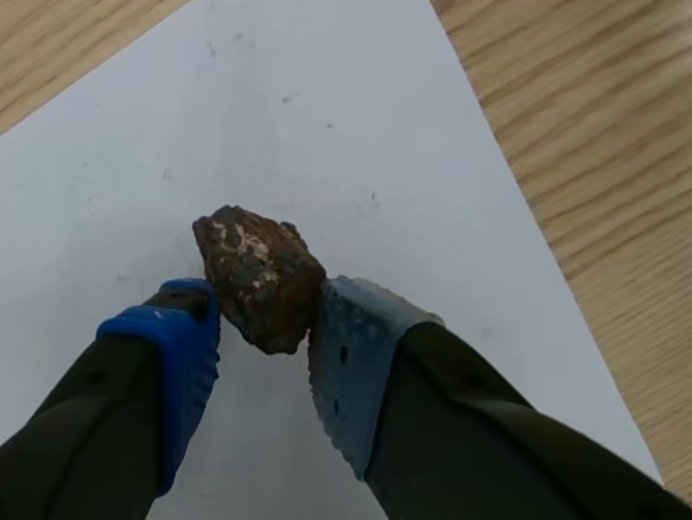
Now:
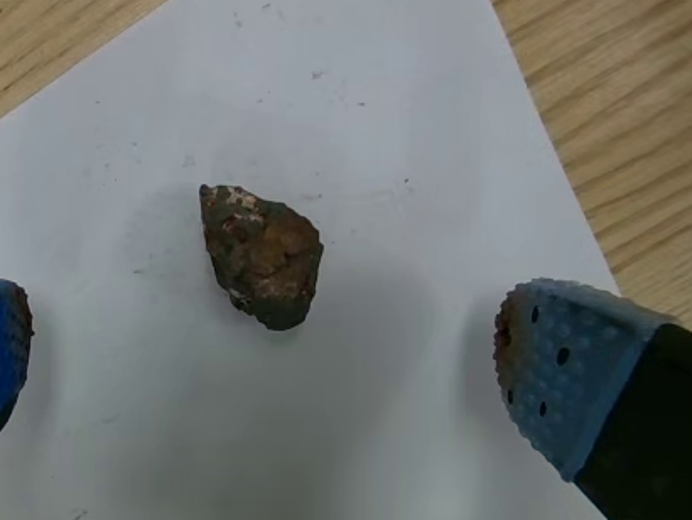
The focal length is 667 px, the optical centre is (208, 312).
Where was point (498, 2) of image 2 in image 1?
[452, 31]
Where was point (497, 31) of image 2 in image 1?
[451, 57]
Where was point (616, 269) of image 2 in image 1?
[570, 275]
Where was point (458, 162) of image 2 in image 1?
[419, 178]
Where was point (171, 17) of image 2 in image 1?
[151, 47]
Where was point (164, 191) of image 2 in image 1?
[146, 207]
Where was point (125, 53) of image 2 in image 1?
[109, 80]
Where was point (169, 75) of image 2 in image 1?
[150, 99]
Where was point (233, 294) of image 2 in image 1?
moved
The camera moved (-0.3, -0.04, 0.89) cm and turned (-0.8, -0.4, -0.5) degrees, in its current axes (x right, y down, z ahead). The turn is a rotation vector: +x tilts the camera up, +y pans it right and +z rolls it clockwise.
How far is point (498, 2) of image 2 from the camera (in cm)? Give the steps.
In image 1: (452, 31)
Lens distortion: small
With the camera's turn undone = (452, 31) rotated by (0.8, 0.4, 0.5) degrees = (461, 21)
Disparity in x = 461 - 498 = -37 px
Pixels from centre = 461 - 208 = 253 px
Depth = (focal length * move right - pixels from centre * move ahead) / disparity = (667 * (-0.3) - 253 * 0.89) / (-37) = (-200.1 - 225.17) / (-37) = -425.27 / (-37) = 11.5 cm
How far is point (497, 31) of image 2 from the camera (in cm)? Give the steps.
In image 1: (451, 57)
Lens distortion: small
With the camera's turn undone = (451, 57) rotated by (0.8, 0.4, 0.5) degrees = (460, 48)
Disparity in x = 460 - 497 = -37 px
Pixels from centre = 460 - 208 = 252 px
Depth = (focal length * move right - pixels from centre * move ahead) / disparity = (667 * (-0.3) - 252 * 0.89) / (-37) = (-200.1 - 224.28) / (-37) = -424.38 / (-37) = 11.5 cm
